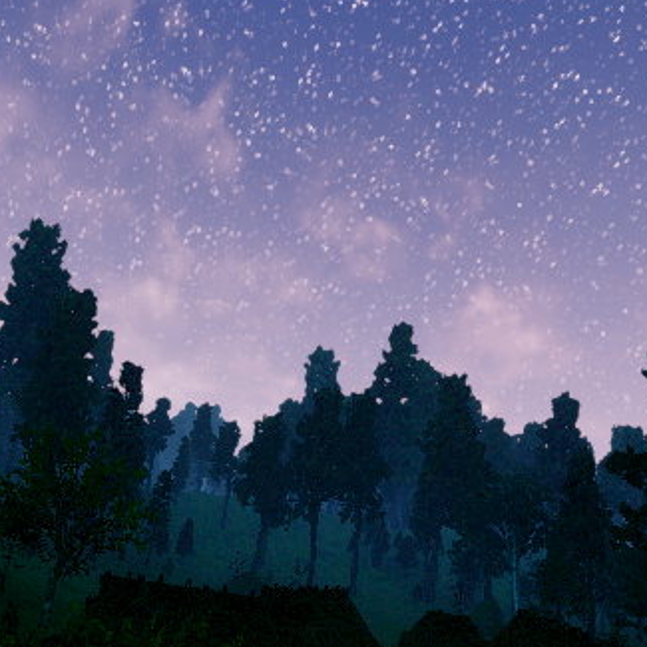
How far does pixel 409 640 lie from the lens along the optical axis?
187 feet

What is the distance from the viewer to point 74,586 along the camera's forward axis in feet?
244

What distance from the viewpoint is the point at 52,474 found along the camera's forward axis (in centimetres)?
4222

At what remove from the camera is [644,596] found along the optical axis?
73253 mm

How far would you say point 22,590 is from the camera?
207ft

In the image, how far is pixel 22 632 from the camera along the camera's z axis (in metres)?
48.7

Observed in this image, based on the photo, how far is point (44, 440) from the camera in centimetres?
4289

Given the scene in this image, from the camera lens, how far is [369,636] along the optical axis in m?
60.3

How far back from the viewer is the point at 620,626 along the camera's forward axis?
74.9 m
